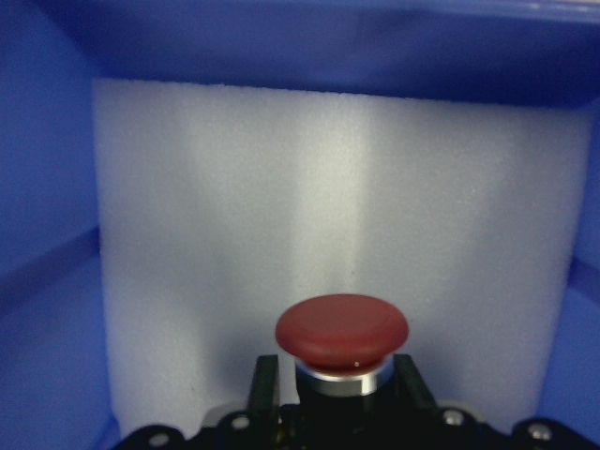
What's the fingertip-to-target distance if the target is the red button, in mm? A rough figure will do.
35
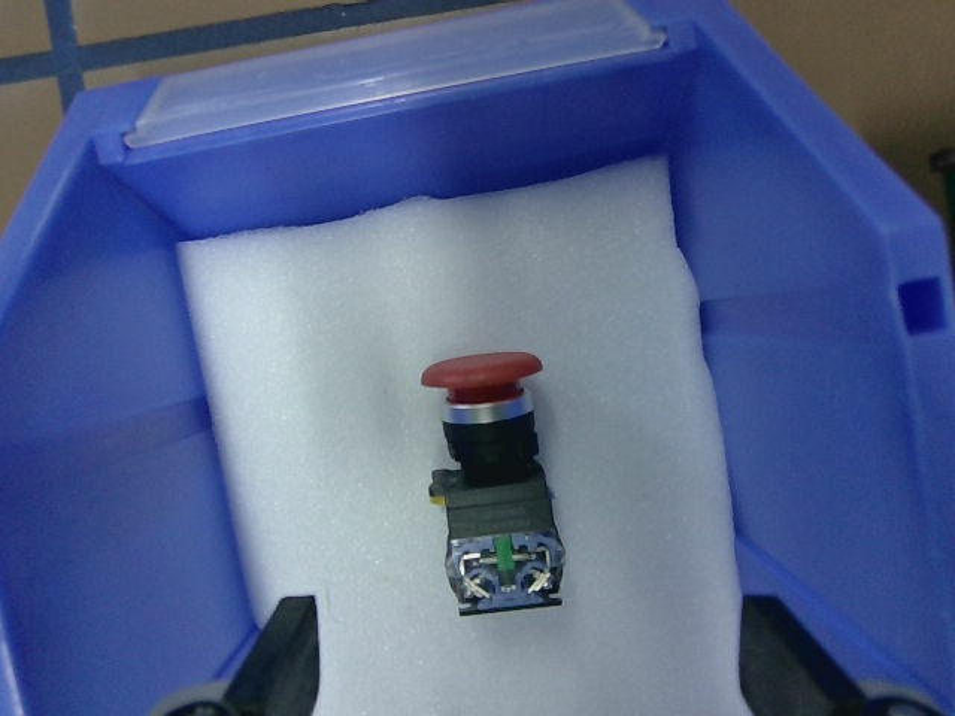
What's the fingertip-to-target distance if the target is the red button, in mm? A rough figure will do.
70
